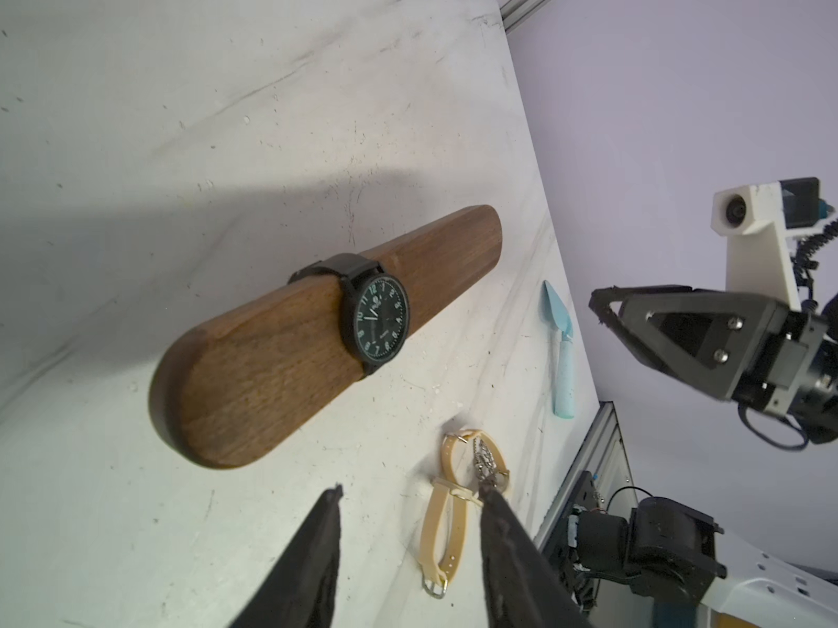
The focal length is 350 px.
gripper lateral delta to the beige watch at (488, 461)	72 millimetres to the right
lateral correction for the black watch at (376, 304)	18 millimetres to the left
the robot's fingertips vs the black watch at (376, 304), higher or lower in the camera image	lower
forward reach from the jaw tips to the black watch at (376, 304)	85 millimetres
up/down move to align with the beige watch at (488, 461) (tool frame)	193 millimetres down
